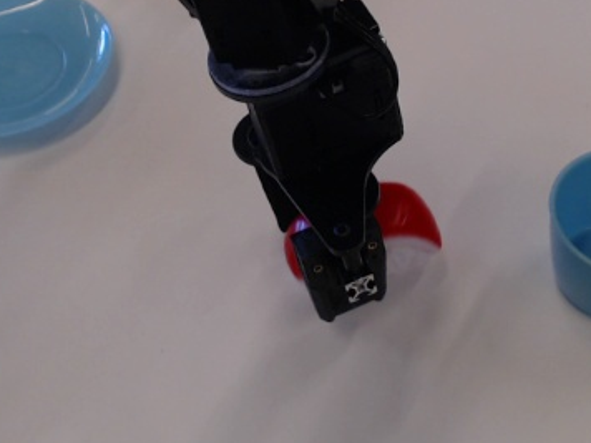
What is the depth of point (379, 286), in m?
0.361
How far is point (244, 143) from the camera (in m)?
0.379
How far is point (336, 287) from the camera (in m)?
0.362
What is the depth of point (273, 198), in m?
0.397
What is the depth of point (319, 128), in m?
0.329
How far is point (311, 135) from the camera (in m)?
0.329
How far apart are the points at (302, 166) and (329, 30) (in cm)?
4.8
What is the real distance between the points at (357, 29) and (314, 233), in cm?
7.1
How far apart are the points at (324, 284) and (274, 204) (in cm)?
6.4
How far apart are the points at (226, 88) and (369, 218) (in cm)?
7.0
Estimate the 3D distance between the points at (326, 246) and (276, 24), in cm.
8.2
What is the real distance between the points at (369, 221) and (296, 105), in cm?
5.0
